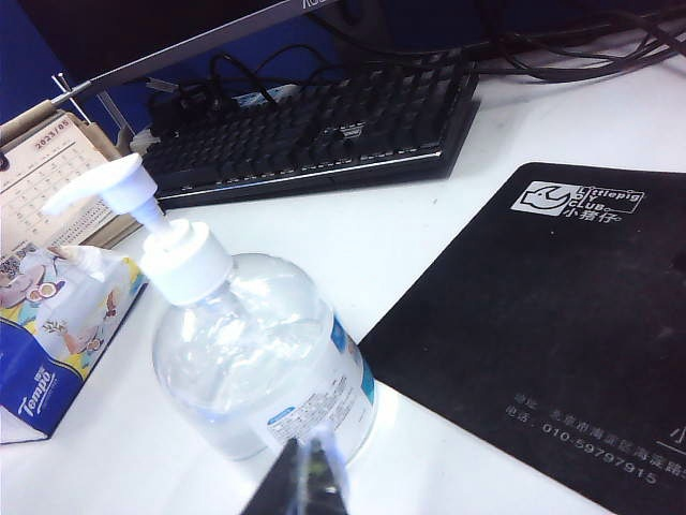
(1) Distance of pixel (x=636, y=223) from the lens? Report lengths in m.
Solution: 0.282
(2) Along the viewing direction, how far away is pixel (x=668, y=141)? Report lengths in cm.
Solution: 32.8
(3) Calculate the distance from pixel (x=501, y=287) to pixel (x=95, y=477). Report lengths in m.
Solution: 0.264
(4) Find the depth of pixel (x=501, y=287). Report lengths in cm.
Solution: 28.3
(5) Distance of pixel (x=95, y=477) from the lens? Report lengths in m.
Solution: 0.290
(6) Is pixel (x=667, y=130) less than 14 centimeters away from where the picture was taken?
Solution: nope
